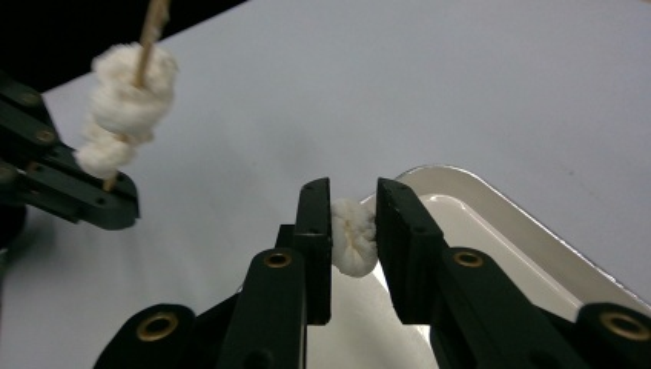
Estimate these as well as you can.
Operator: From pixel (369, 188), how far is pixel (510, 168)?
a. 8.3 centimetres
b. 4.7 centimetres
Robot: a. 8.3 centimetres
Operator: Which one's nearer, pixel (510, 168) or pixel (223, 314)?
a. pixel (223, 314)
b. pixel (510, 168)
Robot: a. pixel (223, 314)
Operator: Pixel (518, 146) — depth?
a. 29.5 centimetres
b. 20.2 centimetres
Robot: b. 20.2 centimetres
